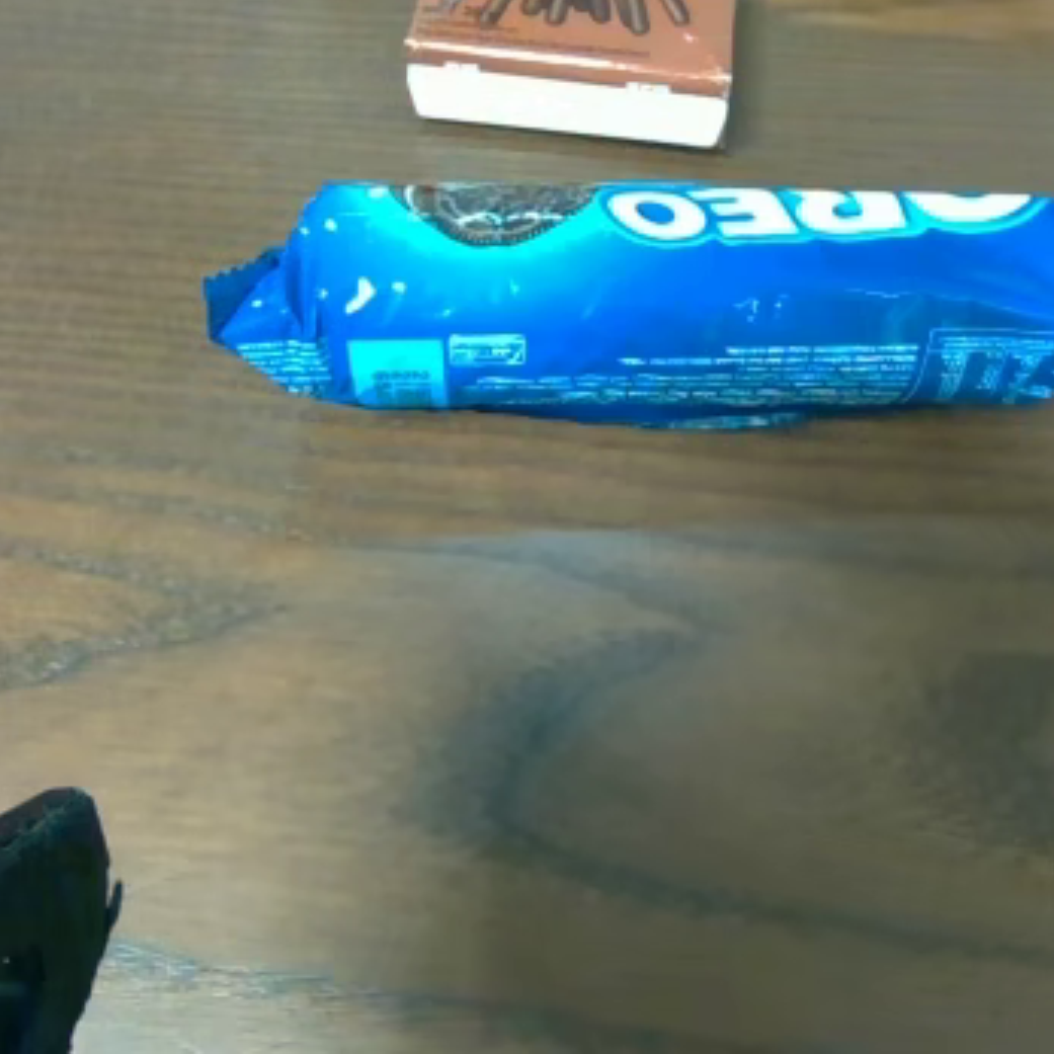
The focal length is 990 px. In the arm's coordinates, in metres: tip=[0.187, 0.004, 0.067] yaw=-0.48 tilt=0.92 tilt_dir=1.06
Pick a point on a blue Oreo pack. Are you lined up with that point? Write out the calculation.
Blue Oreo pack: at (627, 305)
Where the gripper would land if lowered vertically: (546, 933)
Error right in the picture ~ 0.011 m
Error up in the picture ~ 0.099 m
Picture right, in the arm's axes = (cos(yaw), sin(yaw)) = (cos(-0.48), sin(-0.48)) = (0.887, -0.462)
Picture up, in the arm's axes = (-sin(yaw), cos(yaw)) = (0.462, 0.887)
Move = error right * picture right + error up * picture up = 0.011 * (0.887, -0.462) + 0.099 * (0.462, 0.887) = (0.055, 0.083) m
Goal = tip + move = (0.187, 0.004) + (0.055, 0.083) = (0.242, 0.087) m
Length of the move = sqrt(0.055**2 + 0.083**2) = 0.100 m
Lined up (within 0.02 m)? 0.100 >= 0.02, so no
